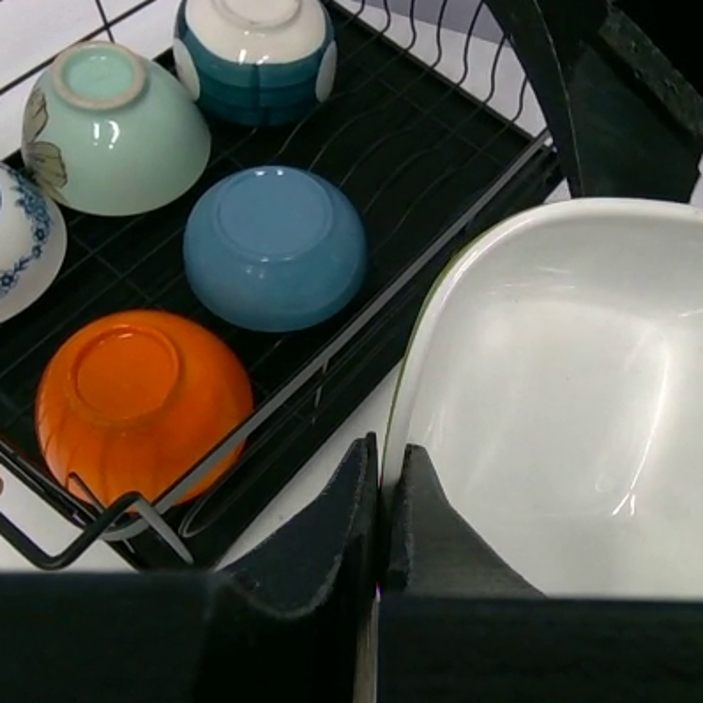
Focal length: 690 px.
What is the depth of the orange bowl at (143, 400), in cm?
35.8
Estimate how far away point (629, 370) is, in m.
0.172
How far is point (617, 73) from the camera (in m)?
0.189
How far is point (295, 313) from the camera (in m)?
0.415
